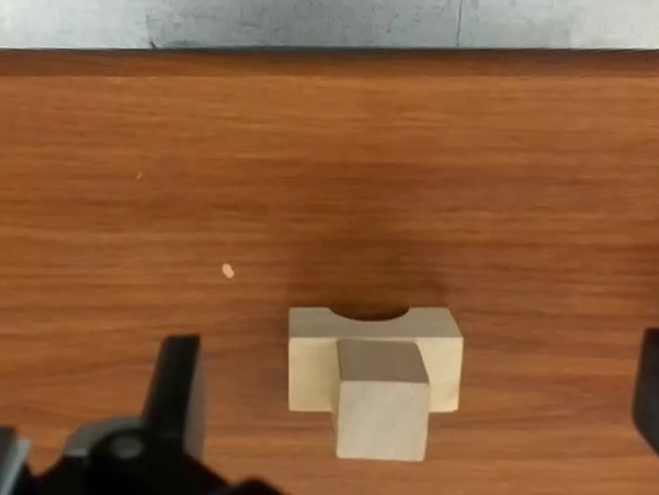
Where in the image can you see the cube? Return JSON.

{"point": [382, 415]}

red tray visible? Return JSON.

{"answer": false}

